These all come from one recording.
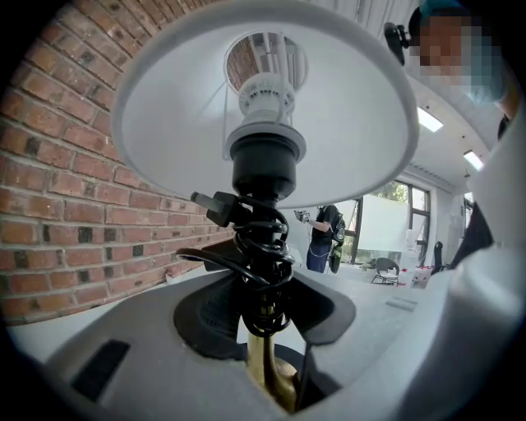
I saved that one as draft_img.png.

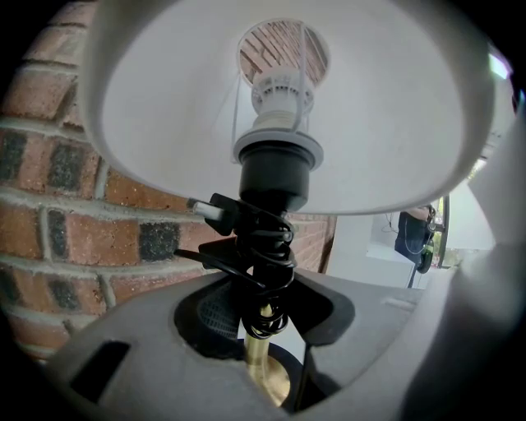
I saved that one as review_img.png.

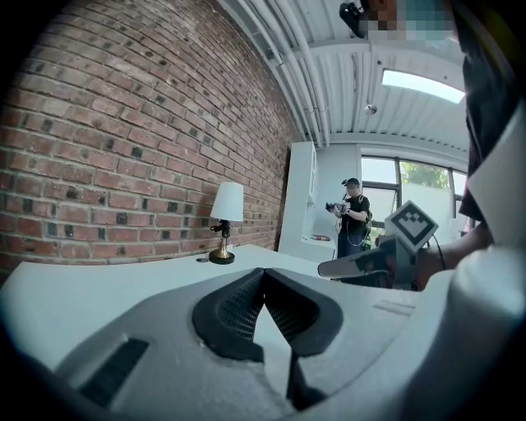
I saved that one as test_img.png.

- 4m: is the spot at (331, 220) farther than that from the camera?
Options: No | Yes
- No
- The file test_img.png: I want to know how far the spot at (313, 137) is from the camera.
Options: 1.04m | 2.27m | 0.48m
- 2.27m
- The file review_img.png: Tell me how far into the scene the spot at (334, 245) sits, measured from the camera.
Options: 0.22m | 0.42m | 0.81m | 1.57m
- 0.81m
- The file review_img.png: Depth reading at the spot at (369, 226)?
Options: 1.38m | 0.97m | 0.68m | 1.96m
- 0.68m
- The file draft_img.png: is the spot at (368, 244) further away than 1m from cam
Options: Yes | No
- Yes
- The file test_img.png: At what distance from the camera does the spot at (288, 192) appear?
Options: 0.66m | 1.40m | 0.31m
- 1.40m
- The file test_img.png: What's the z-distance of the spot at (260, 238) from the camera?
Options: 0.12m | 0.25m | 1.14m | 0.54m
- 1.14m
